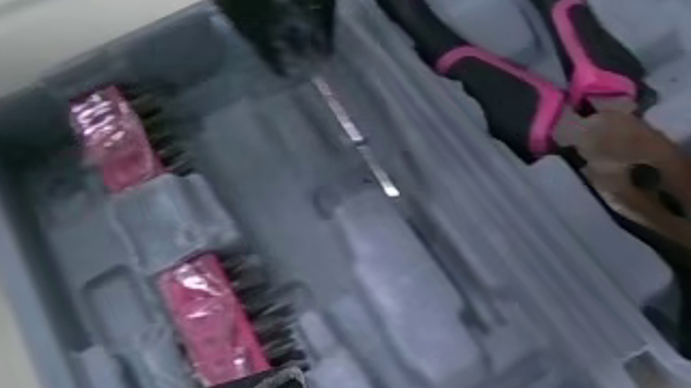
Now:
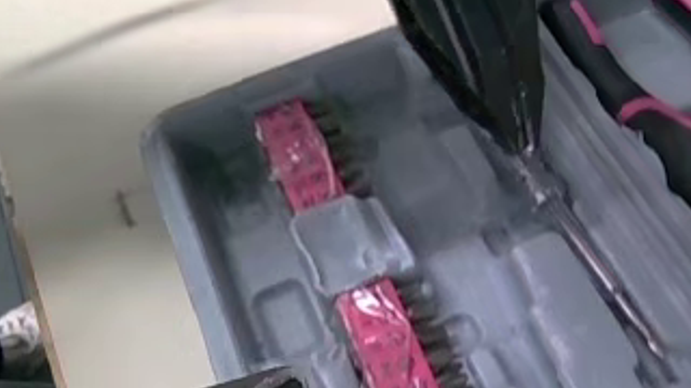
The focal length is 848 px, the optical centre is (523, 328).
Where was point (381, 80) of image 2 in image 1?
[200, 56]
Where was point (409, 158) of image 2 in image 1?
[232, 131]
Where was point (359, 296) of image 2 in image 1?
[181, 272]
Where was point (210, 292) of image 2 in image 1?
[29, 285]
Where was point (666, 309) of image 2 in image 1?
[489, 252]
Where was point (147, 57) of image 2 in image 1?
out of view
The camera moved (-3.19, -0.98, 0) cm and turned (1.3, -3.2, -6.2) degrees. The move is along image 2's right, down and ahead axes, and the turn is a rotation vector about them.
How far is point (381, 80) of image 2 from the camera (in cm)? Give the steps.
In image 1: (200, 56)
Lens distortion: small
With the camera's turn undone = (200, 56) rotated by (-1.3, 3.2, 6.2) degrees = (284, 52)
Parallax in x = 284 - 381 = -97 px
Pixels from centre = 284 - 523 = -239 px
Depth = (focal length × move right - pixels from centre × move ahead) / parallax = (848 × (-3.19) - (-239) × 0) / (-97) = (-2705.12 - 0) / (-97) = -2705.12 / (-97) = 27.9 cm
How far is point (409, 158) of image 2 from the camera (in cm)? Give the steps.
In image 1: (232, 131)
Lens distortion: small
With the camera's turn undone = (232, 131) rotated by (-1.3, 3.2, 6.2) degrees = (307, 127)
Parallax in x = 307 - 409 = -102 px
Pixels from centre = 307 - 523 = -216 px
Depth = (focal length × move right - pixels from centre × move ahead) / parallax = (848 × (-3.19) - (-216) × 0) / (-102) = (-2705.12 - 0) / (-102) = -2705.12 / (-102) = 26.5 cm
